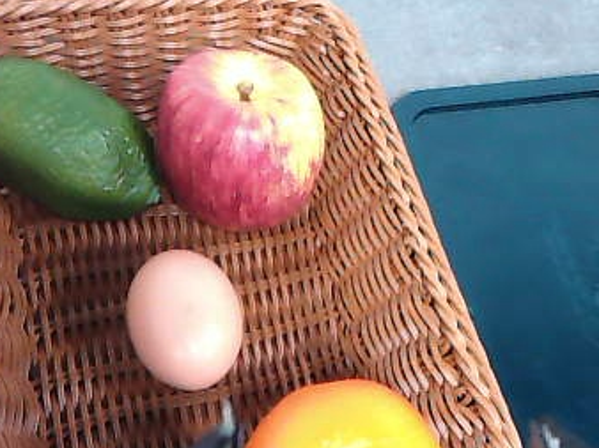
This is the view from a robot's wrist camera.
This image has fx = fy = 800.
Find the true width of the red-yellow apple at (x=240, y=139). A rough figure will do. Approximately 7 cm.
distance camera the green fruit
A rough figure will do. Approximately 31 cm.
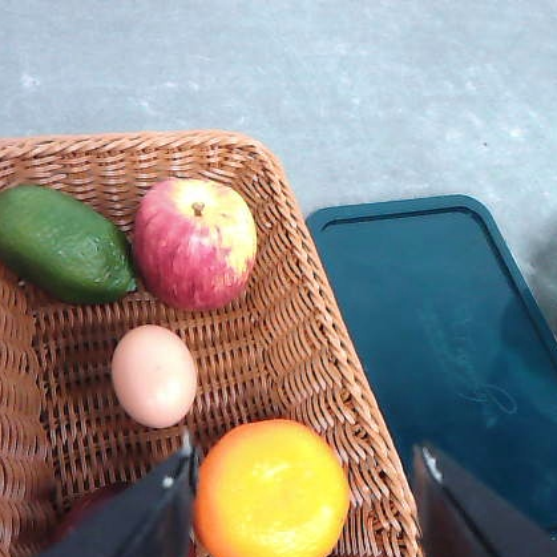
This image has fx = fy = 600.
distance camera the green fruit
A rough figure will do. Approximately 32 cm.
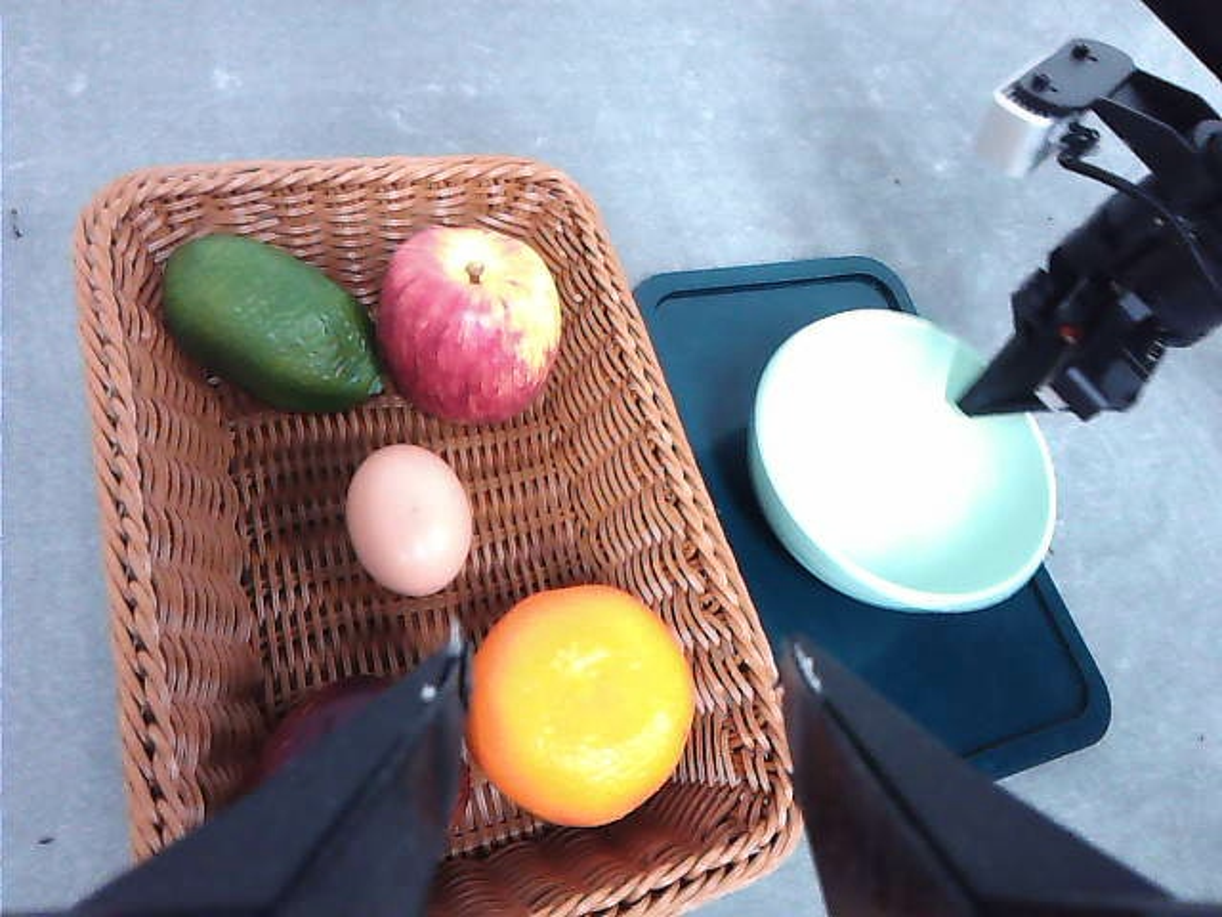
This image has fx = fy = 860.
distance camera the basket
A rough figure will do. Approximately 31 cm.
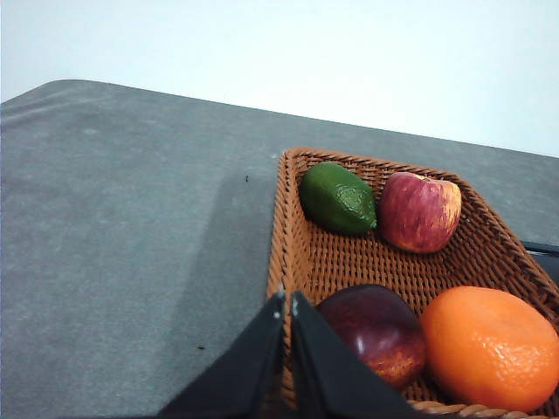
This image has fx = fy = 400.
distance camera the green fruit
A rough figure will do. Approximately 35 cm.
